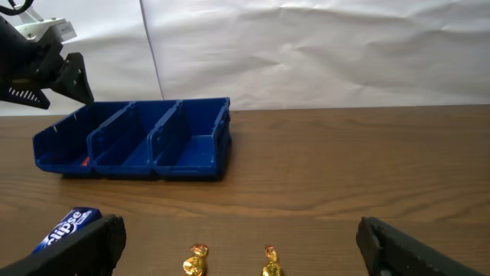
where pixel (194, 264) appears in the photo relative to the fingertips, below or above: Below.
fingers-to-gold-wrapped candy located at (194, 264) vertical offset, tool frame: 167 mm down.
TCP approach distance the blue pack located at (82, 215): 156 mm.
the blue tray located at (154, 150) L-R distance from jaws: 140 mm to the left.
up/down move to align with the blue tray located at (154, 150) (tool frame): 119 mm down.
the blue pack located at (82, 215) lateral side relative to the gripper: Left.
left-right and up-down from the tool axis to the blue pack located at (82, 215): 208 mm to the left; 160 mm down.
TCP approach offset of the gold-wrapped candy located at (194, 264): 97 mm.
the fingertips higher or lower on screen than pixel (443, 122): Lower.
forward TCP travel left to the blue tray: 249 mm.
